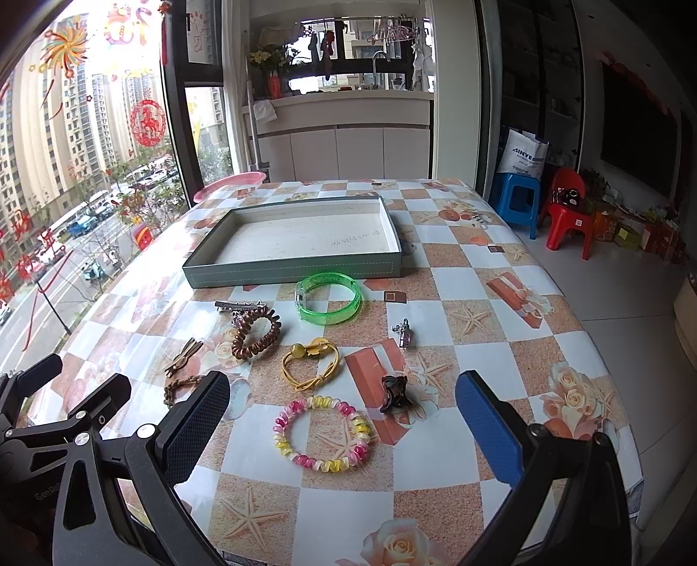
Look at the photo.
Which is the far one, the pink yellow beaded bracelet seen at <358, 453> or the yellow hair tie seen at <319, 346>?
The yellow hair tie.
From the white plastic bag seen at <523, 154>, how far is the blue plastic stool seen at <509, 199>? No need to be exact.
32 centimeters.
